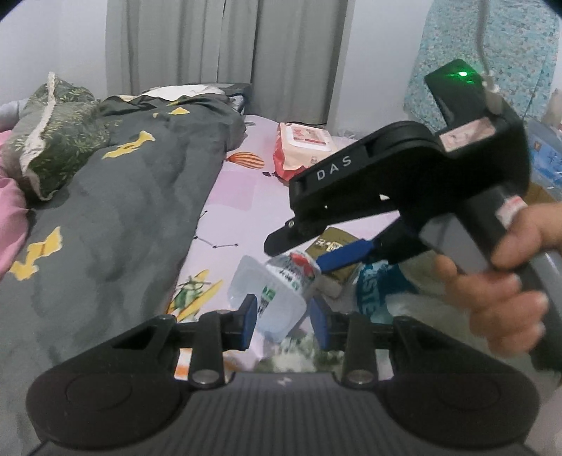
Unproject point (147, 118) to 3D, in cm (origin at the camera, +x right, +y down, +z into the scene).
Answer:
(-28.0, -24.6, 44.5)

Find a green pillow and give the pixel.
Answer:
(53, 130)

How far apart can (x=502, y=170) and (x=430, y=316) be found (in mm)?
121

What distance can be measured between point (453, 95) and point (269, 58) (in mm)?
2325

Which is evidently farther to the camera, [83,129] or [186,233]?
[83,129]

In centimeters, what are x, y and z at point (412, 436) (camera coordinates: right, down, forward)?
(2.6, 4.0, 3.6)

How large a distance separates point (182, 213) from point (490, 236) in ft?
0.93

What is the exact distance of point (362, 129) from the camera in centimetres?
202.9

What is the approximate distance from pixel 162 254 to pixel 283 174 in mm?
231

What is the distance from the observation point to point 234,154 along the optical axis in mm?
444

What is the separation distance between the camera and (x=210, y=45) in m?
1.82

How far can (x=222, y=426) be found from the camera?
0.140 ft

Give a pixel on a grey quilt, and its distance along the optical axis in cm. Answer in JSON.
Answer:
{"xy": [105, 218], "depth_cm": 20.6}

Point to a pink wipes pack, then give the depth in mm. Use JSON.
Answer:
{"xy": [304, 147], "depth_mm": 409}

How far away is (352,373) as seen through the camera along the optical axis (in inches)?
2.43

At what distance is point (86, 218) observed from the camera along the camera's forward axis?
0.20 meters

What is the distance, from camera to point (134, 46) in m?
1.78

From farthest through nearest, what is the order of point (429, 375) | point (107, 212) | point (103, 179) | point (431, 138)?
1. point (103, 179)
2. point (107, 212)
3. point (431, 138)
4. point (429, 375)

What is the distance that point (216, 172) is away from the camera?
0.38 m

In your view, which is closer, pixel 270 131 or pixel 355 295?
pixel 355 295
